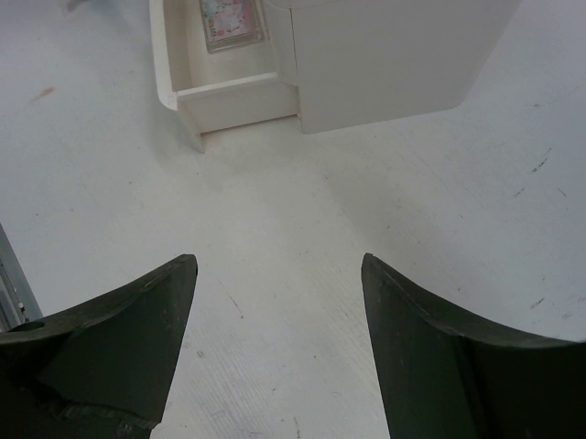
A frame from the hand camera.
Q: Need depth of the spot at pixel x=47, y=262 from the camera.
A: The camera is 35.2 cm from the spot at pixel x=47, y=262.
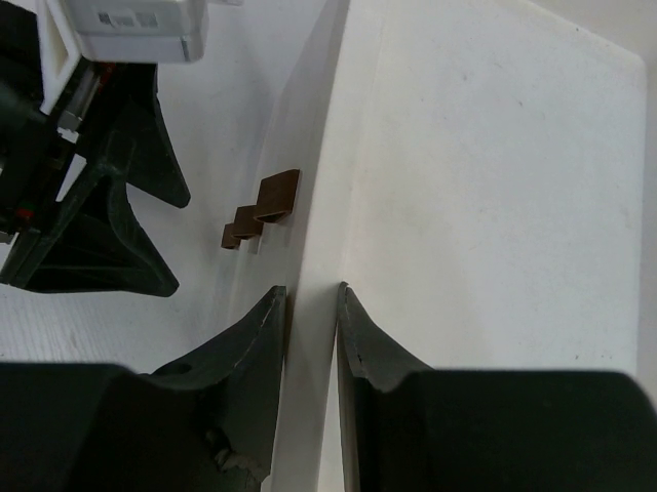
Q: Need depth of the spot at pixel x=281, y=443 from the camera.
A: The camera is 12.8 cm from the spot at pixel x=281, y=443.
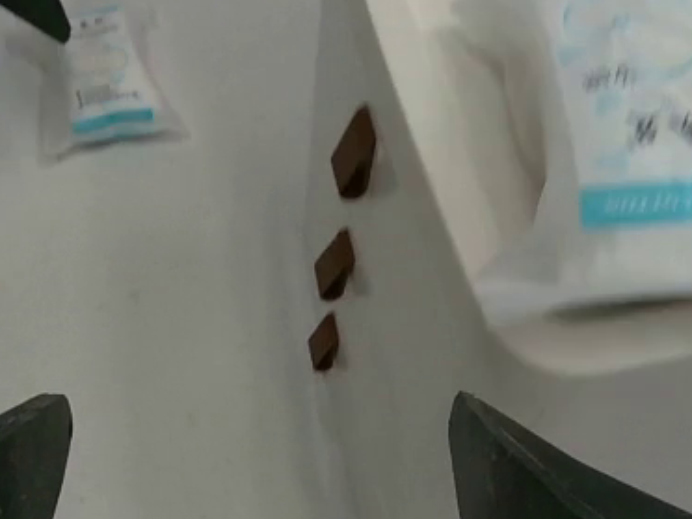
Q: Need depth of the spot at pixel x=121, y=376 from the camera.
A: The camera is 44.6 cm from the spot at pixel x=121, y=376.
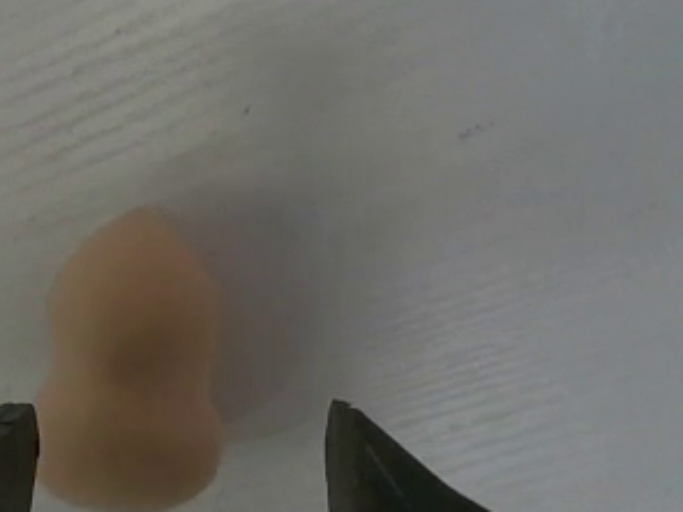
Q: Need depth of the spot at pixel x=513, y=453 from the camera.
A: The camera is 19.8 cm from the spot at pixel x=513, y=453.
